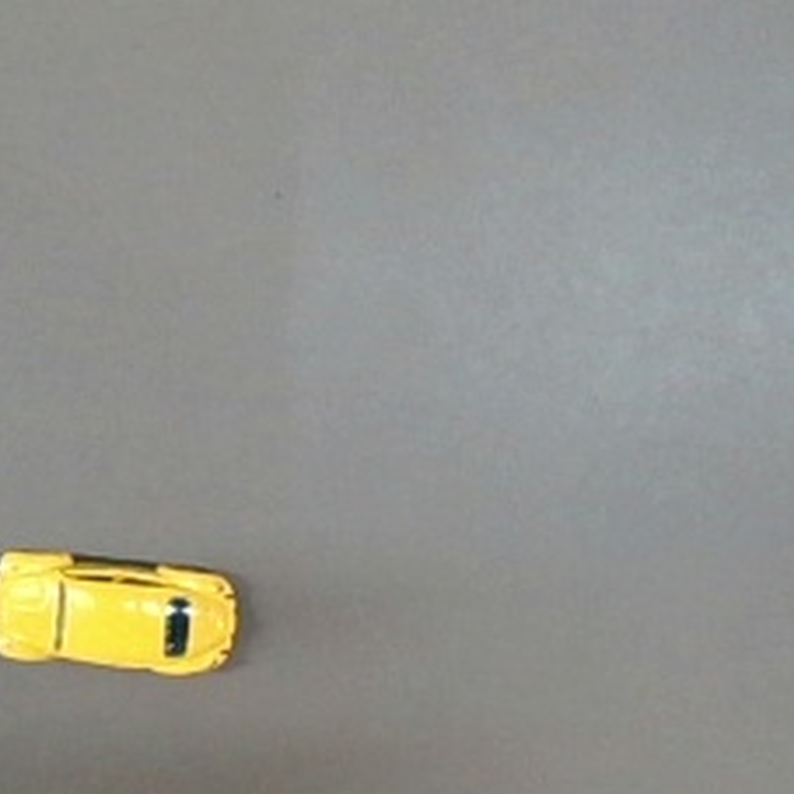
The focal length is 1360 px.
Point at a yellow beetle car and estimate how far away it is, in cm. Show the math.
Location: (96, 610)
Edges: (108, 665), (118, 560)
Size in the image = √((118 − 108)² + (665 − 560)²) = 105 px
True size ≈ 4.4 cm
Depth = focal length × true size / size in the image = 1360 × 4.4 / 105 = 57.0 cm
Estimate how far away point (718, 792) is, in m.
0.60
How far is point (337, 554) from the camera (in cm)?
59.4
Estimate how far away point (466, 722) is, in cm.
60.0
